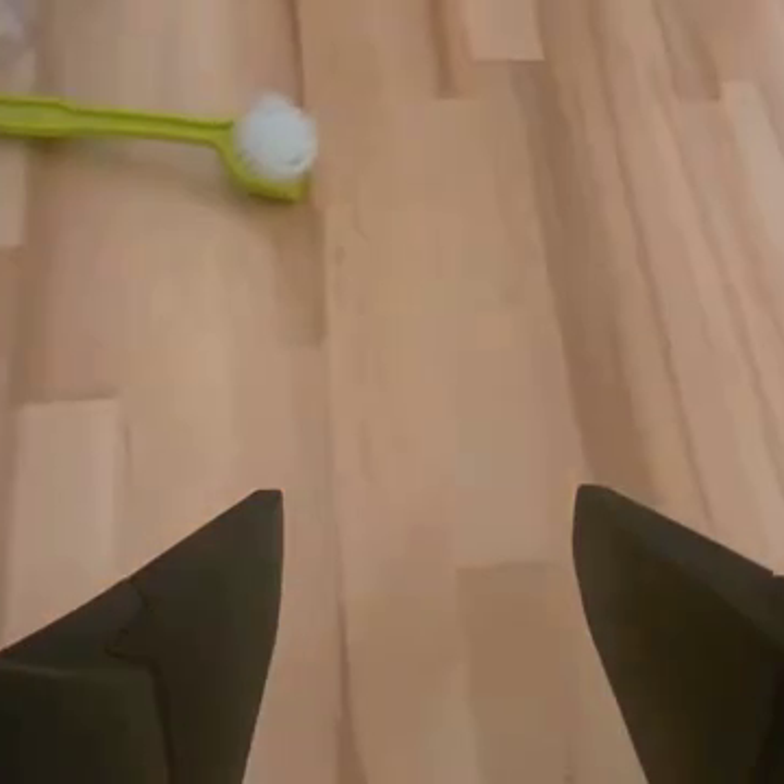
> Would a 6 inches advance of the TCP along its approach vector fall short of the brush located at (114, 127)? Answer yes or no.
yes
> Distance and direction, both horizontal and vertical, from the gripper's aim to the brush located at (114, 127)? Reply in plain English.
Just 5.2 inches left and 2.3 inches up.
